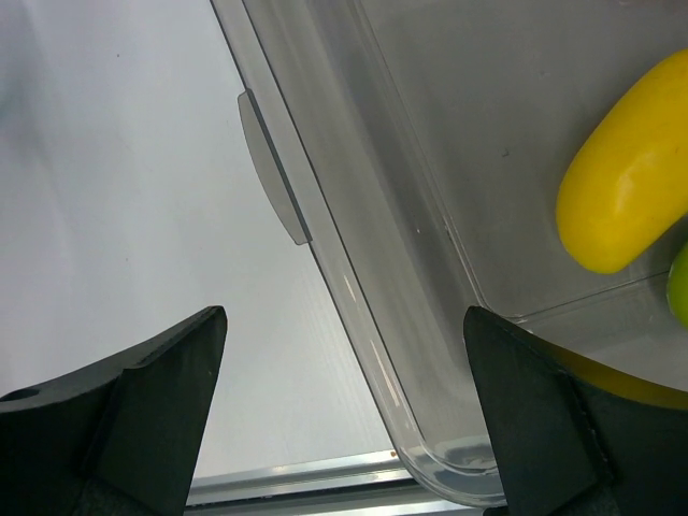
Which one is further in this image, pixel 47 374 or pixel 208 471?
pixel 47 374

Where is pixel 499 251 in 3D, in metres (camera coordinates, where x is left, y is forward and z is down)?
(-0.102, 0.285, -0.008)

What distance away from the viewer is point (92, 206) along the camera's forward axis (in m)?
0.386

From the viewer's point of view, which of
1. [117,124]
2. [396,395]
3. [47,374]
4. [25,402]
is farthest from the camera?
[47,374]

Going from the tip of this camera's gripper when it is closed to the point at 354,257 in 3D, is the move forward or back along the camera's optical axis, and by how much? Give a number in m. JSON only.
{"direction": "forward", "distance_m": 0.082}

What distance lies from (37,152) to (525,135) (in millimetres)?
434

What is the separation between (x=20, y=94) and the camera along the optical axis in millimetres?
397

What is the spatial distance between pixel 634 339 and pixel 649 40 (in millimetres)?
181

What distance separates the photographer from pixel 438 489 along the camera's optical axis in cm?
22.4

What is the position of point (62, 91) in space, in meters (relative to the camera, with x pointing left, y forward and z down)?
(0.261, 0.381, -0.156)

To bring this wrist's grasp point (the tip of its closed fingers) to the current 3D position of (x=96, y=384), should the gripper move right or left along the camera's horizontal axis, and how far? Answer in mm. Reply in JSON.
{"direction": "left", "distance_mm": 47}

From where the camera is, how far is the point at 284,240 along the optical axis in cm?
33.3

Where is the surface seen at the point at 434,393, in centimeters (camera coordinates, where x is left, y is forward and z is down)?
(-6.4, 31.1, 9.7)

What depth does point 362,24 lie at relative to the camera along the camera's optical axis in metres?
0.294

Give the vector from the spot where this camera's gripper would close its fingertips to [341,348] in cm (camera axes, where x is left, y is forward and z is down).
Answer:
(0.4, 18.1, 4.8)

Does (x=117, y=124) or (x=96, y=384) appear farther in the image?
(x=117, y=124)

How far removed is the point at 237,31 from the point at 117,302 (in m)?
0.279

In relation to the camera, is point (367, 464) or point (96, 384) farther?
point (367, 464)

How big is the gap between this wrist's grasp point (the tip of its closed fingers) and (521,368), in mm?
65

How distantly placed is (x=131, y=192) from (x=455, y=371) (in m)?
0.312

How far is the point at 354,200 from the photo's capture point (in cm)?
31.1

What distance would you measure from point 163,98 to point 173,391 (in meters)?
0.317

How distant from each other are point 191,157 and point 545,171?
0.887 feet

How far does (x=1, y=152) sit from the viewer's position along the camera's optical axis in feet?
1.355

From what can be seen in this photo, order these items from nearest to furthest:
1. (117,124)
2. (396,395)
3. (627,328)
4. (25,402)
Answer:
(25,402) → (396,395) → (627,328) → (117,124)

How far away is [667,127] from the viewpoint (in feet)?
0.653

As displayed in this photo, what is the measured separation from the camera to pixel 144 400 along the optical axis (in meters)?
0.091
